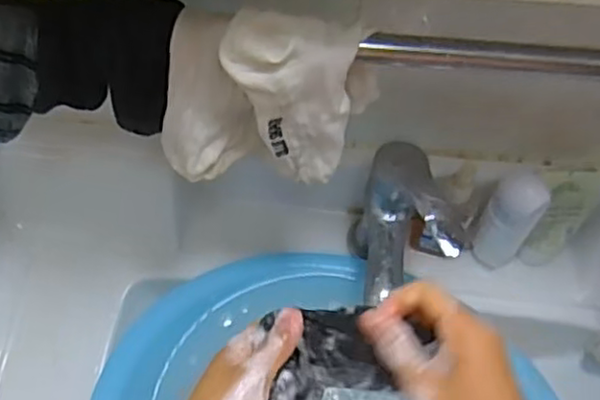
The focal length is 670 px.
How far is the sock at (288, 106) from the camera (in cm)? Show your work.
Edge pixels: (297, 16), (298, 180)
Actual span ≈ 10.6 cm
Span in pixels = √((298 − 297)² + (180 − 16)²) = 164 px
Distance from the camera = focal length × actual span / span in pixels = 670 × 10.6 / 164 = 43.3 cm
